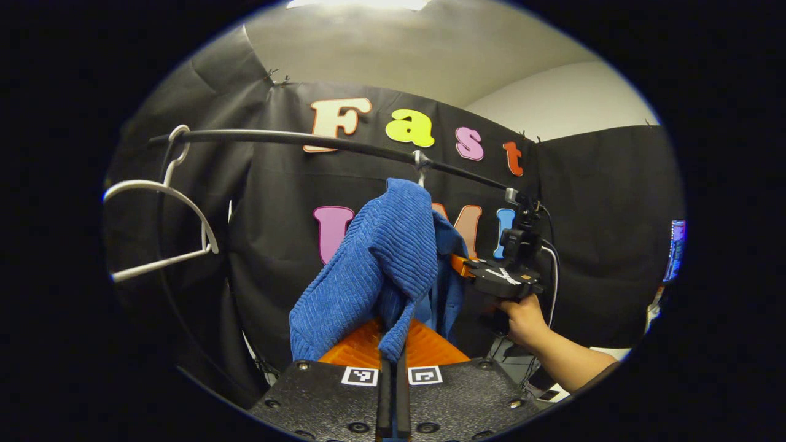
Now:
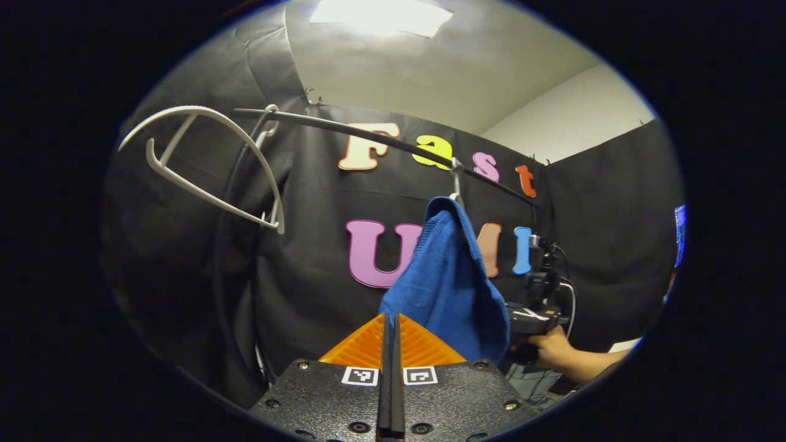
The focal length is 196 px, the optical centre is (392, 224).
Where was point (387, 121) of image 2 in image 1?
[358, 96]
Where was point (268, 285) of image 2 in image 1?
[245, 281]
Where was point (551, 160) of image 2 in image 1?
[542, 138]
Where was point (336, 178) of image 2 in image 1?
[301, 162]
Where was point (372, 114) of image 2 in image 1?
[342, 89]
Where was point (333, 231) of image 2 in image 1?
[300, 220]
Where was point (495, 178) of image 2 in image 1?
[478, 156]
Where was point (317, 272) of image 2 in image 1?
[288, 264]
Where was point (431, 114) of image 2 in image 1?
[410, 85]
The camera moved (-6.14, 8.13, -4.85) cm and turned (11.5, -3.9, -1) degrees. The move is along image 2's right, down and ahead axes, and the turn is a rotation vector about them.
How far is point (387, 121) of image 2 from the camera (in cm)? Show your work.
Match in image 1: (358, 96)
Lens distortion: too large to triangulate
Depth ≈ 86.3 cm
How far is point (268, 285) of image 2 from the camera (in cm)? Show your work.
Match in image 1: (245, 281)
Lens distortion: too large to triangulate
Depth ≈ 54.1 cm
